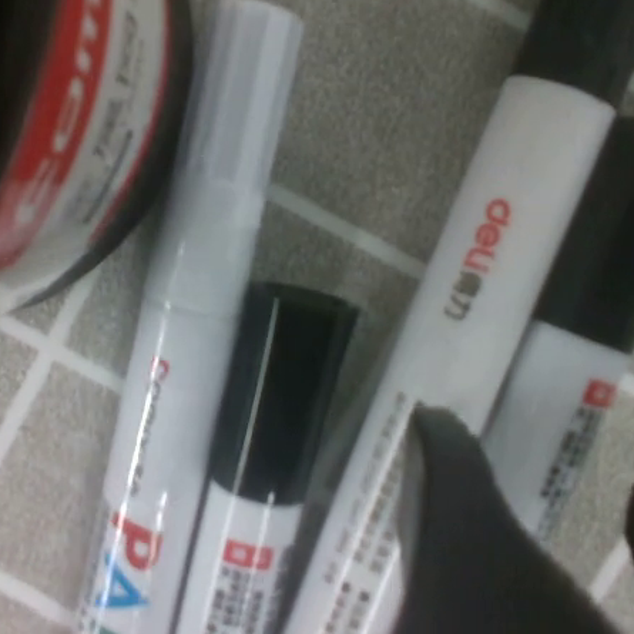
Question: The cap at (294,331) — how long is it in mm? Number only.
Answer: 31

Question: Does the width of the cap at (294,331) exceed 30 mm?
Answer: no

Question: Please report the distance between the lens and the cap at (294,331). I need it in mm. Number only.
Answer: 119

